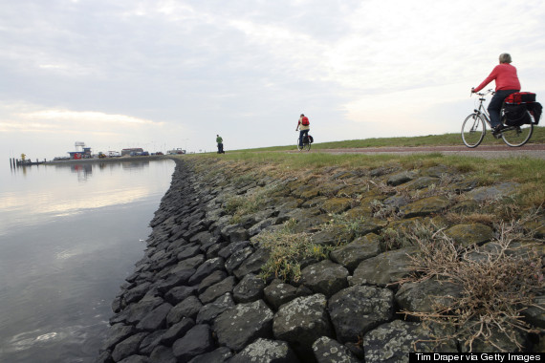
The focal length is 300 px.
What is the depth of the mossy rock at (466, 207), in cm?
396.5
